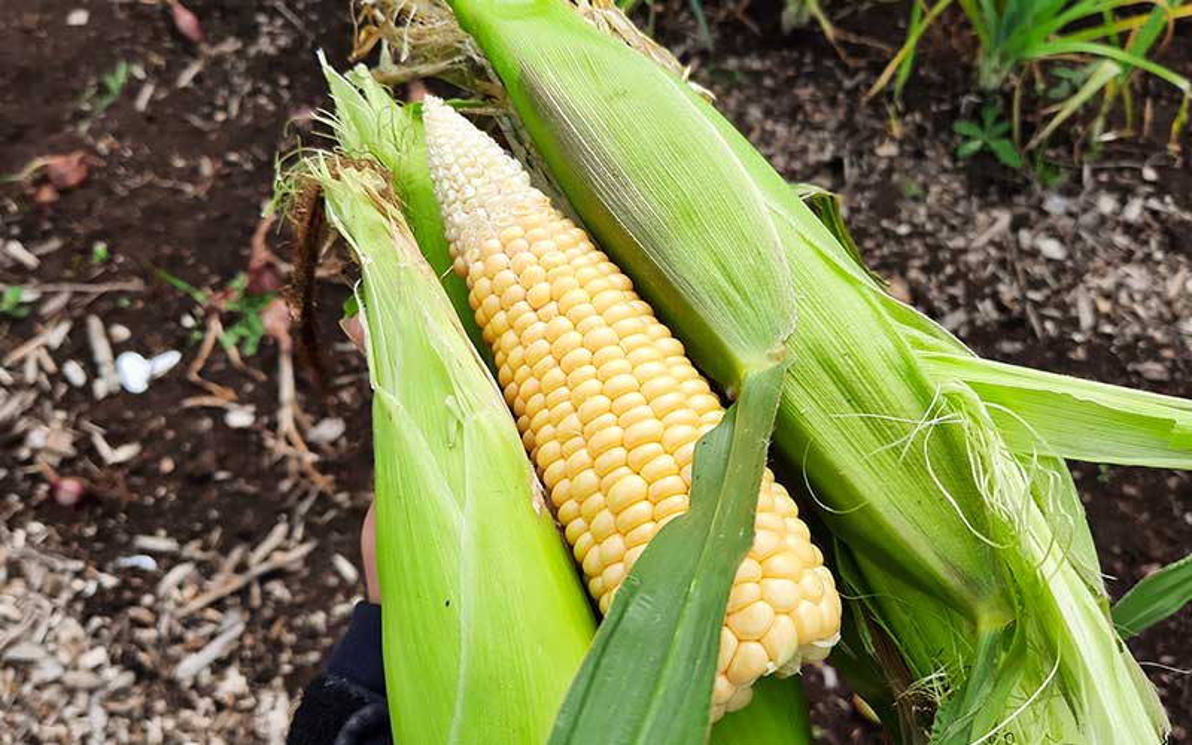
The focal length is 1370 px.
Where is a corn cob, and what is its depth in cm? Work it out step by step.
Location: (613, 407)
Edge pixels: (425, 108), (791, 671)
Size in pixels = sqrt((791 - 425)**2 + (671 - 108)**2) = 672 px
Actual size ~ 17.5 cm
Distance from the camera = focal length * actual size / size in pixels = 1370 * 17.5 / 672 = 35.7 cm
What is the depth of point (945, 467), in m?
0.342
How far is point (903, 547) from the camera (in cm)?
34.1
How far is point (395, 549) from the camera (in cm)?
34.9
